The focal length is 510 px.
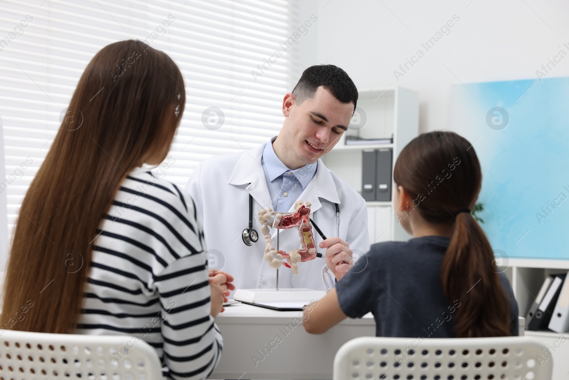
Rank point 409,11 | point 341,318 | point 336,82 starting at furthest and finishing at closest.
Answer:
point 409,11 > point 336,82 > point 341,318

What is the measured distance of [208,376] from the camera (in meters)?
1.12

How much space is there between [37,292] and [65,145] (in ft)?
0.96

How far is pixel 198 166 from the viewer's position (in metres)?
2.18

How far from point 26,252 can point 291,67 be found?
3.43m

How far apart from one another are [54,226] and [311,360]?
2.16 ft

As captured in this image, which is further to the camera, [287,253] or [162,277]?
[287,253]

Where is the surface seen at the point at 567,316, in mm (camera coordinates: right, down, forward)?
(1679, 749, 3033)

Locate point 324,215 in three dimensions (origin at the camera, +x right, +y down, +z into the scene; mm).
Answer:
(162, 102, 2074)

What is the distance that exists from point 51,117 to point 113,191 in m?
2.03

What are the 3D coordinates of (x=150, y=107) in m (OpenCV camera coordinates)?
(-0.28, -0.17, 1.06)

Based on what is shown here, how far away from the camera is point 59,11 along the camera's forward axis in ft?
9.18

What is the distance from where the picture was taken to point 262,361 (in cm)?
122

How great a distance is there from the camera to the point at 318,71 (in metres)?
2.13

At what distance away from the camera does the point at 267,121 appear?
13.0 feet

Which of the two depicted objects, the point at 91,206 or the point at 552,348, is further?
the point at 552,348

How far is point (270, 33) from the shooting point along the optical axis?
4.01 metres

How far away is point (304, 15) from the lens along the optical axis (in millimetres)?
4305

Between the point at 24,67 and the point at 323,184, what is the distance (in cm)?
171

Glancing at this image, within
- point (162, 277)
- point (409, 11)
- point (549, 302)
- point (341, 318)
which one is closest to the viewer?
point (162, 277)

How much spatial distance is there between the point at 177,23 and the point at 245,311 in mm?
2599

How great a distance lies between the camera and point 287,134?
215cm

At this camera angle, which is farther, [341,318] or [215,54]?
[215,54]
